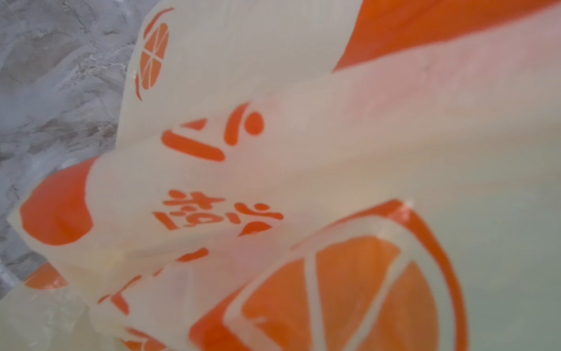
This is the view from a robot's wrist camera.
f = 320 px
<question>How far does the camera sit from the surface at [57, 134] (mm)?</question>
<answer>233 mm.</answer>
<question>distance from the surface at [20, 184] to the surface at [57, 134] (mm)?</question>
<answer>40 mm.</answer>
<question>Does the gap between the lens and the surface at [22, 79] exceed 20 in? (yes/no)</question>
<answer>No.</answer>
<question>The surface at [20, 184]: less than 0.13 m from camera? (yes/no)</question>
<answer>No.</answer>
